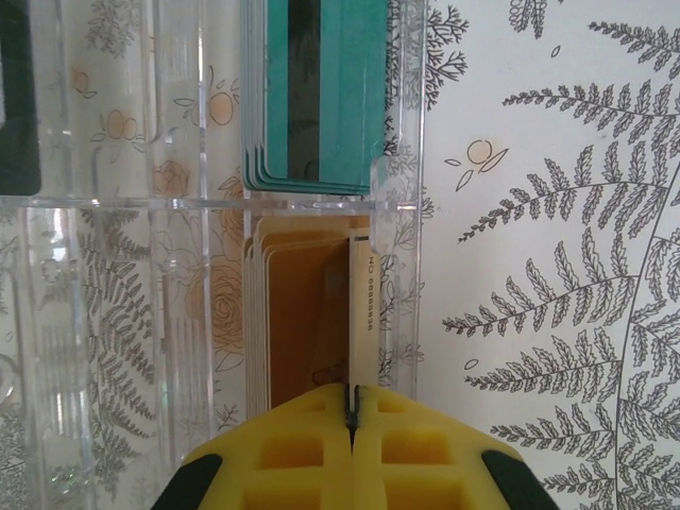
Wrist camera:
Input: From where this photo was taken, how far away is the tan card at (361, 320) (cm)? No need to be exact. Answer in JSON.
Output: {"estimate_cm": 12}
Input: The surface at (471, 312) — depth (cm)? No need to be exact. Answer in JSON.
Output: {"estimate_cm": 13}
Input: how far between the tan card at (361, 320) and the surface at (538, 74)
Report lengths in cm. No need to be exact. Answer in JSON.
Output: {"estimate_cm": 9}
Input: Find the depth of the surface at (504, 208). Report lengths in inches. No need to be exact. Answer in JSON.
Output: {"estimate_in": 5}
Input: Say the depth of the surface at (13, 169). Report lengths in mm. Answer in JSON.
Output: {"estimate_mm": 103}
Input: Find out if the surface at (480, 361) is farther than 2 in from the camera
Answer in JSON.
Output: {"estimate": true}
